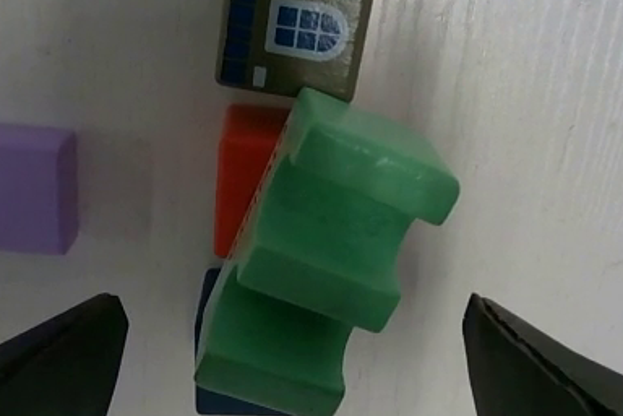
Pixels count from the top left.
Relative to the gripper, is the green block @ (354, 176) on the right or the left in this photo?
Right
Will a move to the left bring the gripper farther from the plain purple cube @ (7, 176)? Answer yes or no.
No
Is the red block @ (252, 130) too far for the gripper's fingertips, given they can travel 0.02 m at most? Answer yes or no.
Yes
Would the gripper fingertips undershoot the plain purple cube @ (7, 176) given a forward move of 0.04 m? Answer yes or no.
No
